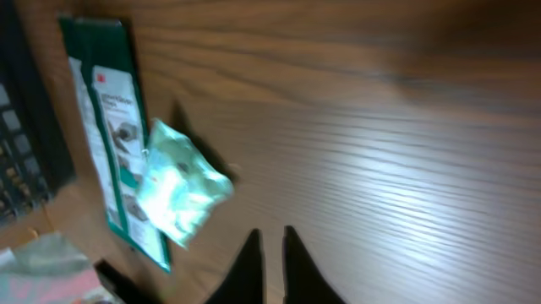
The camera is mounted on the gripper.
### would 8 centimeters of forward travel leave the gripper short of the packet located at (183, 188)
yes

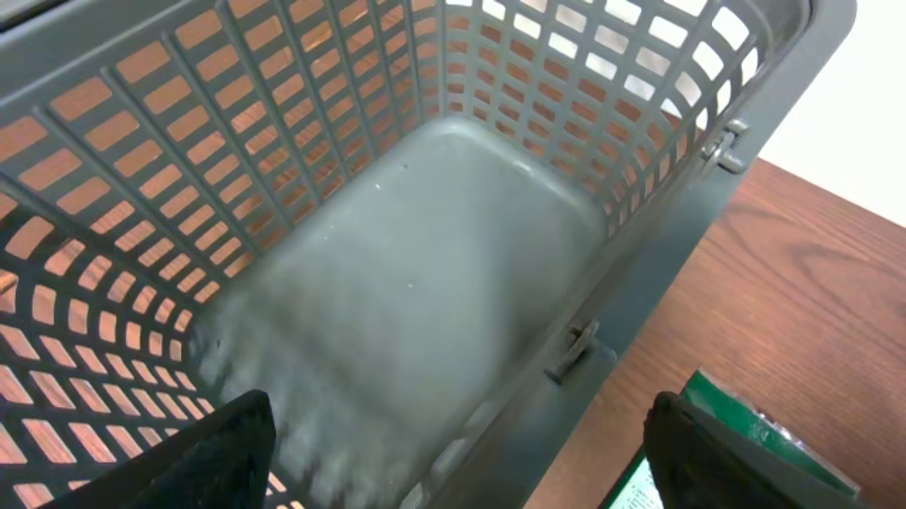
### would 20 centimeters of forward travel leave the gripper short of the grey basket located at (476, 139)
yes

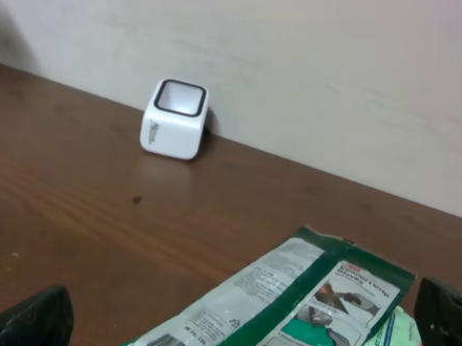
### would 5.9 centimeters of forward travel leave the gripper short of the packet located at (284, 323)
yes

